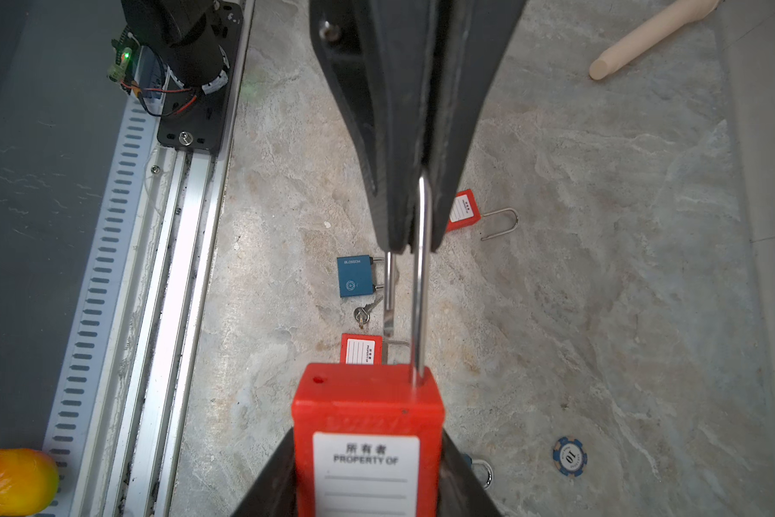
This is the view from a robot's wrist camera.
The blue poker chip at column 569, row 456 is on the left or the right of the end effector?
For the blue poker chip at column 569, row 456, it's right.

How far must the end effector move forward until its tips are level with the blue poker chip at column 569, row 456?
5.9 inches along the approach axis.

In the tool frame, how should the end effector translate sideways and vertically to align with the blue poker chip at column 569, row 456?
It's 9.8 inches right and 9.3 inches down.

